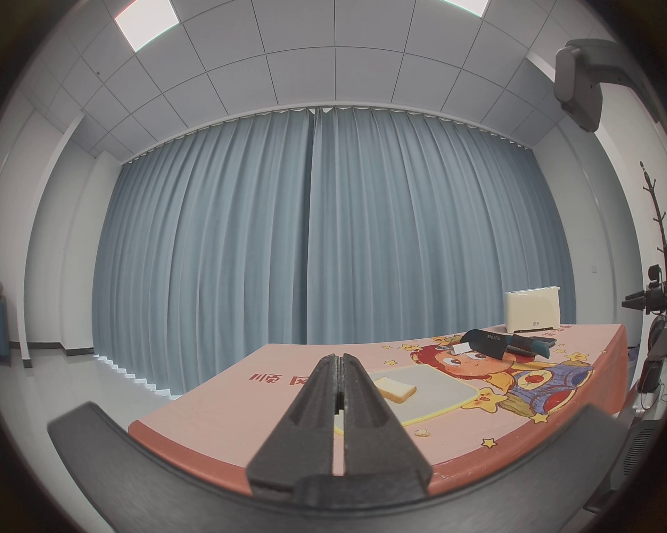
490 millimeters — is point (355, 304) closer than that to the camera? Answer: No.
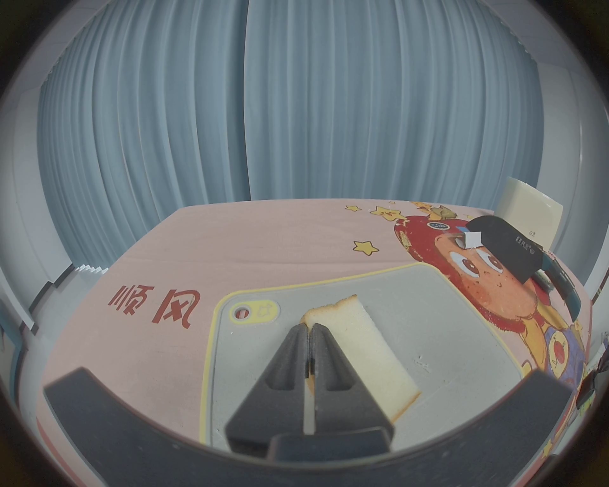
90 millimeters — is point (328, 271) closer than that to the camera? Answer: No.
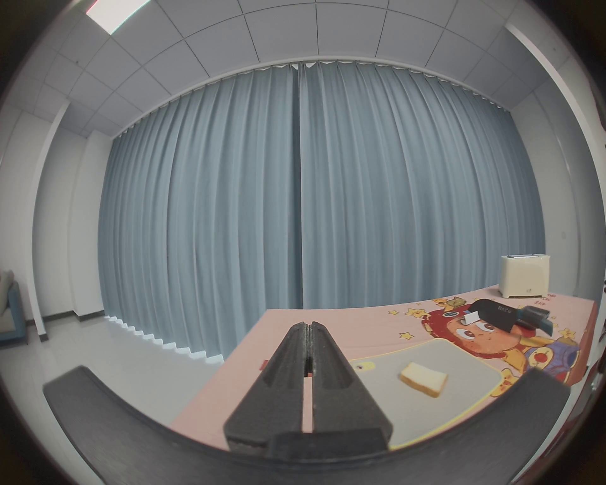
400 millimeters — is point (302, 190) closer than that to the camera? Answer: No.
